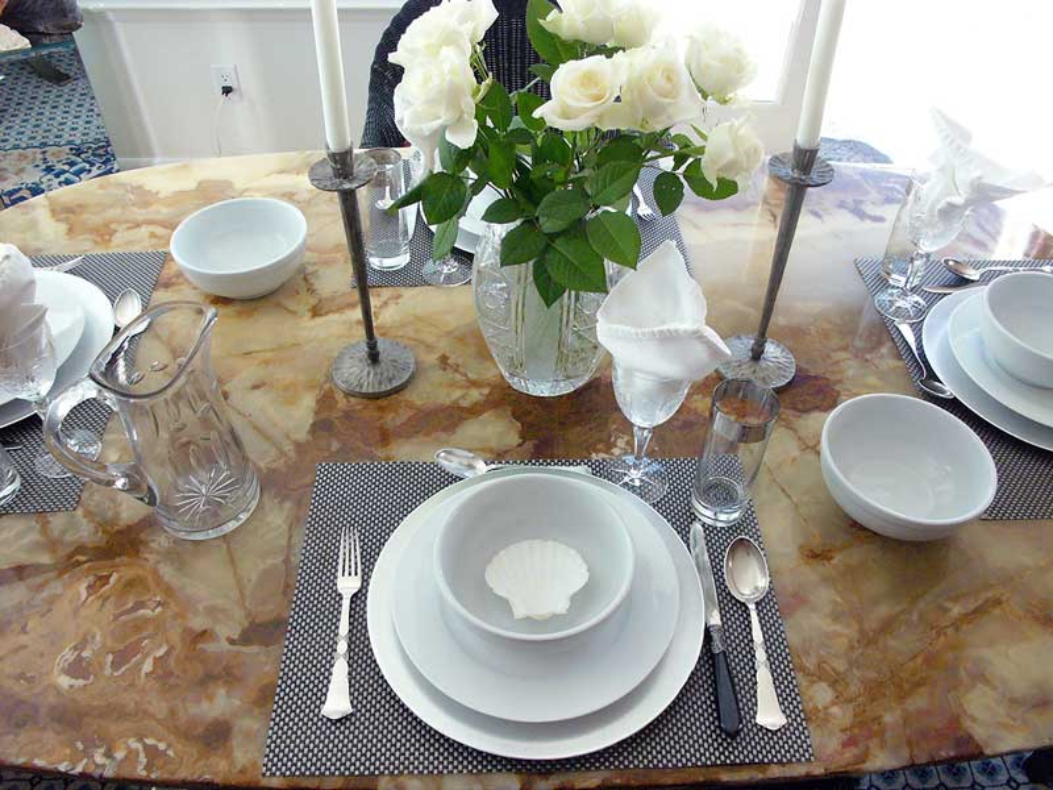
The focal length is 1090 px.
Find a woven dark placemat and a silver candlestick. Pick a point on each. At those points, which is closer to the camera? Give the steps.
Woven dark placemat: at (433, 751), depth ≈ 91.2 cm
Silver candlestick: at (370, 352), depth ≈ 126.3 cm
Compare the depths: 91.2 < 126.3
Answer: woven dark placemat
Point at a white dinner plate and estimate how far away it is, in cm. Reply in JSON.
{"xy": [525, 732], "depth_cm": 90.8}
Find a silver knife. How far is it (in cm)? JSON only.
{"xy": [715, 635], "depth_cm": 98.3}
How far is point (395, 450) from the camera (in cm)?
117.8
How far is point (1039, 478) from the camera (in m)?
1.15
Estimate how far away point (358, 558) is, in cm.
104.4
